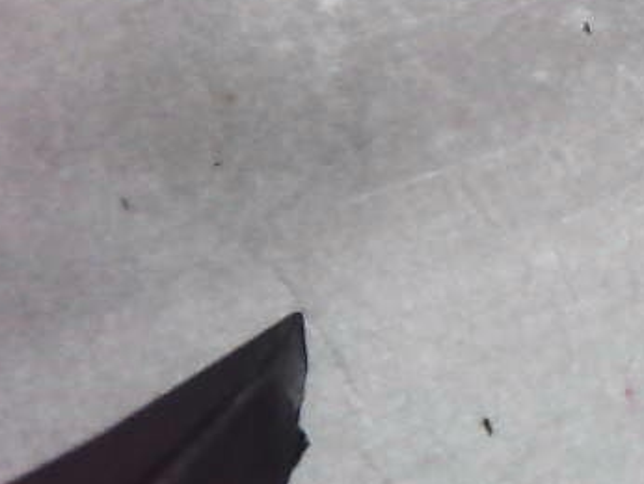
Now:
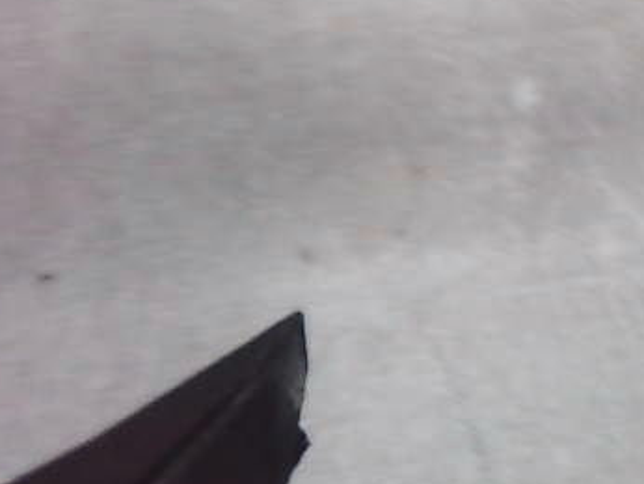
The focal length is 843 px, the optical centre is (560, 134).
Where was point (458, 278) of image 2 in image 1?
[290, 197]
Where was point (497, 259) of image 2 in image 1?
[328, 171]
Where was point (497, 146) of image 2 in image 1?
[307, 54]
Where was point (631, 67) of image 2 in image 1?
out of view
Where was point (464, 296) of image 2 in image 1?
[300, 214]
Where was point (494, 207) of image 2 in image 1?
[314, 118]
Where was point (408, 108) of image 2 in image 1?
[205, 33]
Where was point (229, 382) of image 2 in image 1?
on the gripper
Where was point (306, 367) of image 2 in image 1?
on the gripper
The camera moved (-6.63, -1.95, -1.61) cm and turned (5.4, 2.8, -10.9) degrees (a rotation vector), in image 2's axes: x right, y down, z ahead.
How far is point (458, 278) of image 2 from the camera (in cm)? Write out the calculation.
In image 1: (290, 197)
Lens distortion: small
Without the rotation = (290, 197) rotated by (-5.4, -2.8, 10.9) degrees = (226, 221)
Shift in x = 226 - 458 = -232 px
Pixels from centre = 226 - 560 = -334 px
Depth = (focal length * move right - pixels from centre * move ahead) / shift = (843 * (-6.63) - (-334) * (-1.61)) / (-232) = (-5589.09 - 537.74) / (-232) = -6126.83 / (-232) = 26.4 cm
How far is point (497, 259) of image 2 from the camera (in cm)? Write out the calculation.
In image 1: (328, 171)
Lens distortion: small
Without the rotation = (328, 171) rotated by (-5.4, -2.8, 10.9) degrees = (271, 202)
Shift in x = 271 - 497 = -226 px
Pixels from centre = 271 - 560 = -289 px
Depth = (focal length * move right - pixels from centre * move ahead) / shift = (843 * (-6.63) - (-289) * (-1.61)) / (-226) = (-5589.09 - 465.29) / (-226) = -6054.38 / (-226) = 26.8 cm
